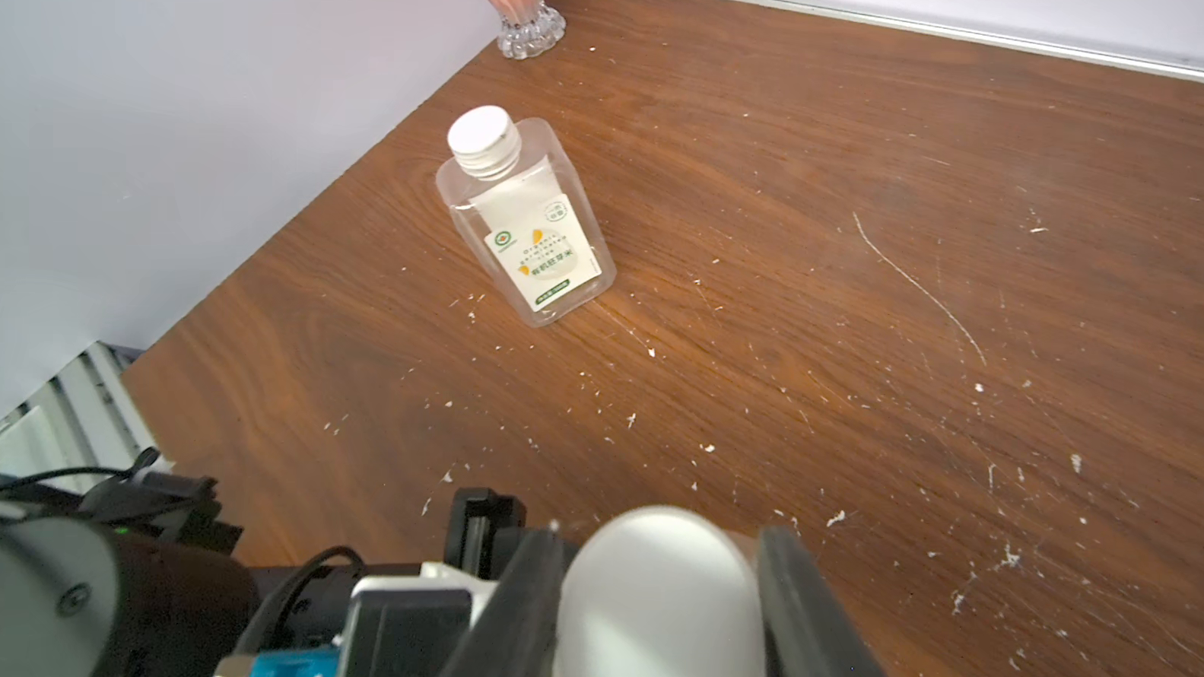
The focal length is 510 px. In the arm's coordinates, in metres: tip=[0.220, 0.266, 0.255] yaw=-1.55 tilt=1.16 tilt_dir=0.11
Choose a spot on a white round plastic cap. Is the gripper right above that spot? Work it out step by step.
White round plastic cap: at (661, 632)
Spot straight below the gripper: (641, 558)
Gap right in the picture ≈ 0.006 m
Gap up in the picture ≈ -0.012 m
Picture right, in the arm's axes = (cos(yaw), sin(yaw)) = (cos(-1.55), sin(-1.55)) = (0.021, -1.000)
Picture up, in the arm's axes = (-sin(yaw), cos(yaw)) = (1.000, 0.021)
Move = gap right × picture right + gap up × picture up = 0.006 × (0.021, -1.000) + (-0.012) × (1.000, 0.021) = (-0.012, -0.006) m
Target = tip + move = (0.220, 0.266) + (-0.012, -0.006) = (0.208, 0.260) m
Length of the move = √((-0.012)² + (-0.006)²) = 0.013 m
Lined up (within 0.02 m)? 0.013 < 0.02, so yes
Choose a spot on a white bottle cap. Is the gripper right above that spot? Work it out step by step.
White bottle cap: at (484, 138)
Spot straight below the gripper: (641, 558)
Gap right in the picture ≈ -0.109 m
Gap up in the picture ≈ 0.227 m
Picture right, in the arm's axes = (cos(yaw), sin(yaw)) = (cos(-1.55), sin(-1.55)) = (0.021, -1.000)
Picture up, in the arm's axes = (-sin(yaw), cos(yaw)) = (1.000, 0.021)
Move = gap right × picture right + gap up × picture up = -0.109 × (0.021, -1.000) + 0.227 × (1.000, 0.021) = (0.225, 0.114) m
Target = tip + move = (0.220, 0.266) + (0.225, 0.114) = (0.445, 0.380) m
Length of the move = √(0.225² + 0.114²) = 0.252 m
Lined up (within 0.02 m)? 0.252 ≥ 0.02, so no
